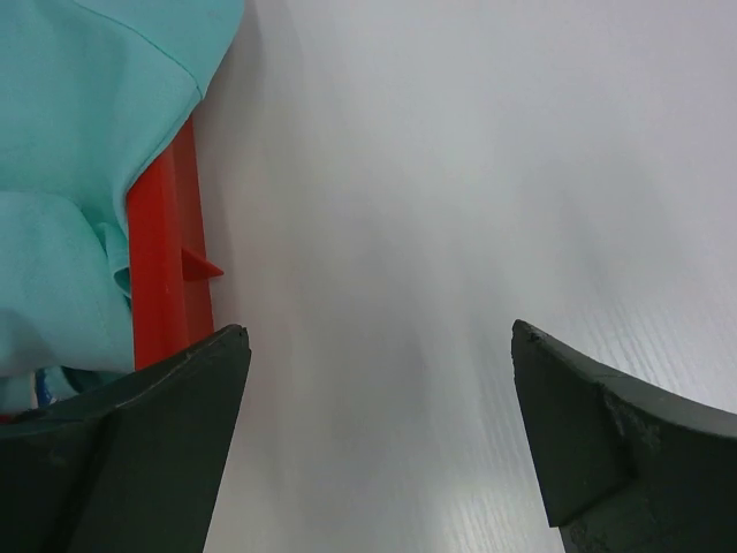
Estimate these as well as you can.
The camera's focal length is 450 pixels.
- Please tell me the depth of the spot at (382, 174) as seen from the camera. Round it.
- 9 inches
- When you look at this photo, can you tell me which of the two, the spot at (42, 361) or the spot at (601, 371), is positioned farther away from the camera that took it?
- the spot at (42, 361)
- Depth to the spot at (104, 221), please. Round it.
- 8 inches
- The spot at (61, 460) is it farther from camera than the spot at (618, 222)? Return a boolean.
- false
- Need depth of the spot at (594, 99) from the camera. Round it.
- 9 inches
- What's the as-the-crow-flies distance from the spot at (601, 371) to the spot at (594, 99)? Round it.
- 8 inches
